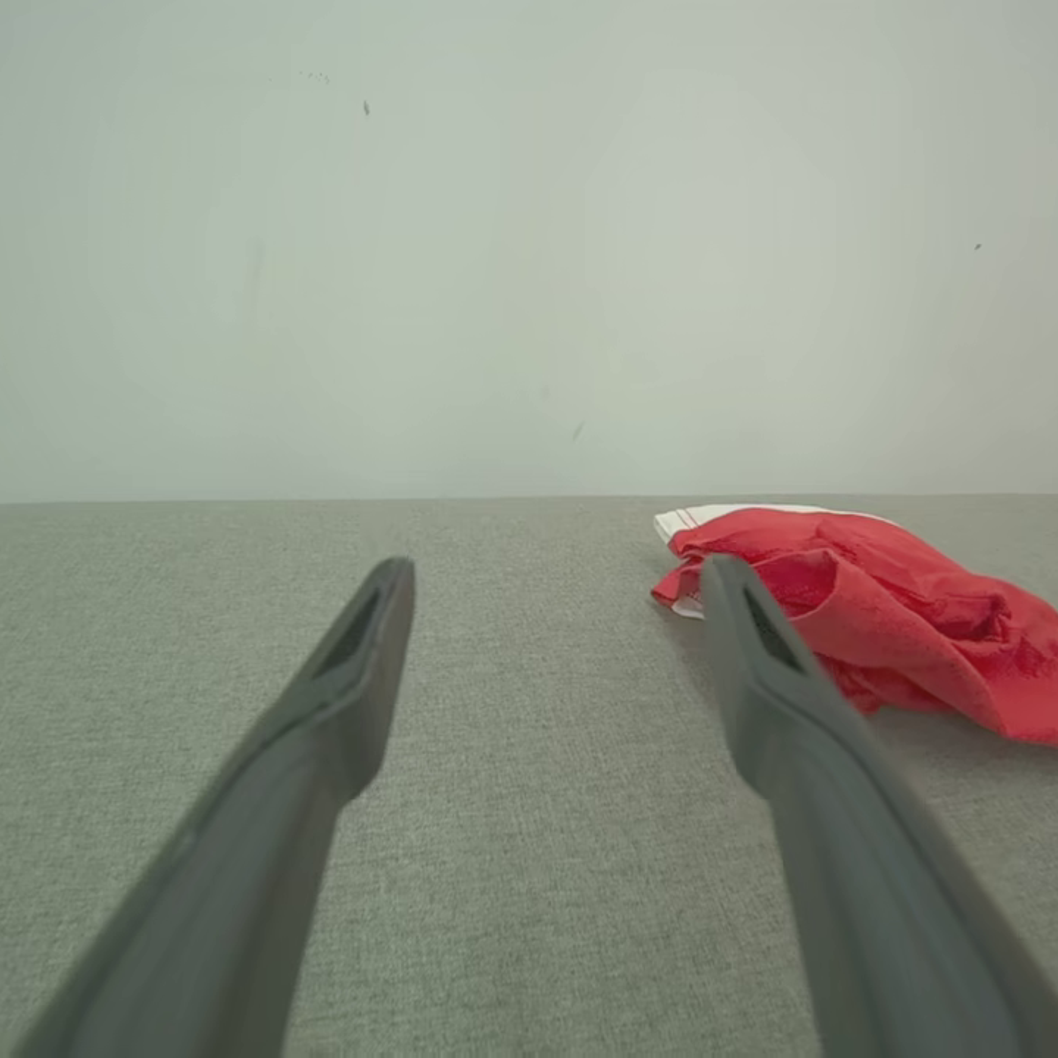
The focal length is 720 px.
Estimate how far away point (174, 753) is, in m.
0.24
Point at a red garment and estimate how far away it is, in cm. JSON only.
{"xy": [936, 641], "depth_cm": 23.2}
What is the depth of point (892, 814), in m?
0.06
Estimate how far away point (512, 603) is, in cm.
33.1
